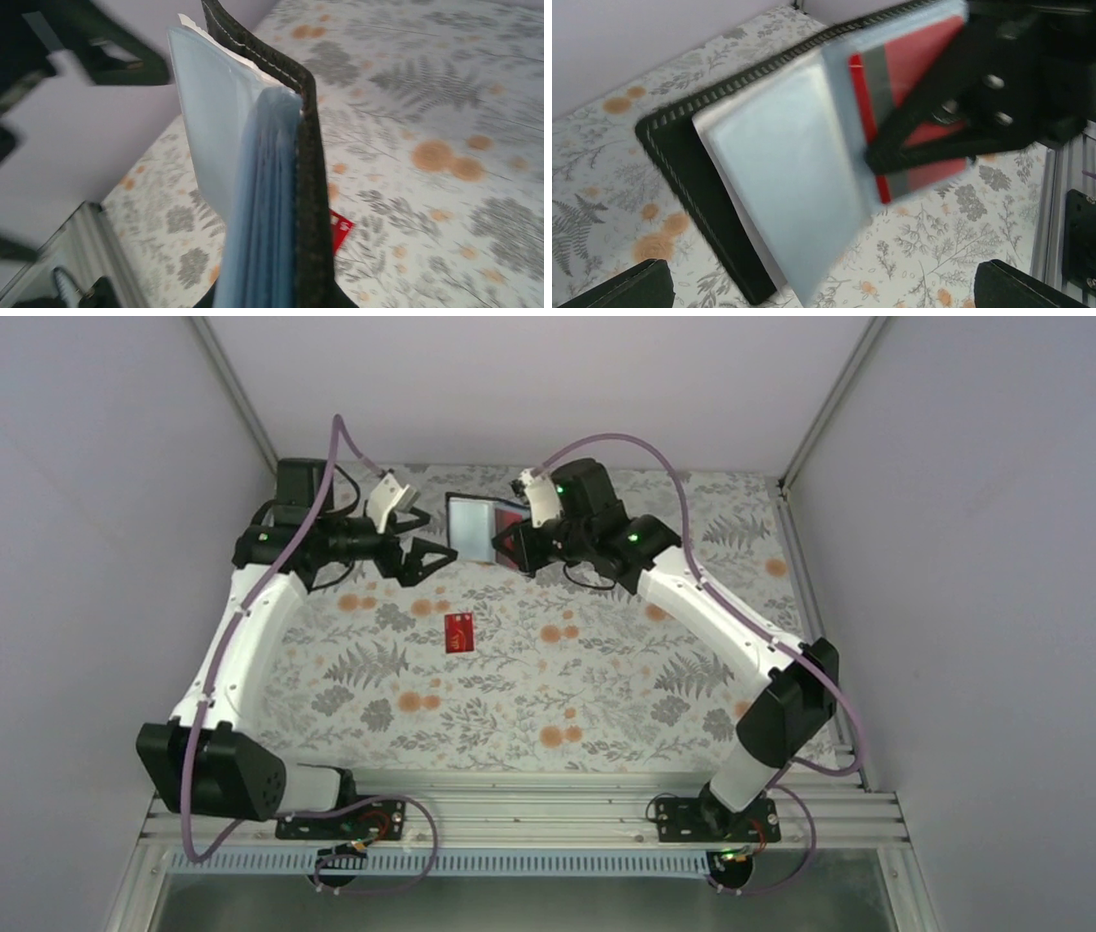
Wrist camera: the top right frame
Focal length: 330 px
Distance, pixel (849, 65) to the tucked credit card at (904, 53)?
About 25 mm apart.
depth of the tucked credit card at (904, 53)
141 mm or so.
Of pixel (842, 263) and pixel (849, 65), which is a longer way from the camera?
That would be pixel (842, 263).
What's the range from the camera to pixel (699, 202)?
Estimated at 114 mm.
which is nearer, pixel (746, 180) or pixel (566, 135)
Should be pixel (746, 180).
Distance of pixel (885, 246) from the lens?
Pixel (885, 246) sits about 457 mm away.
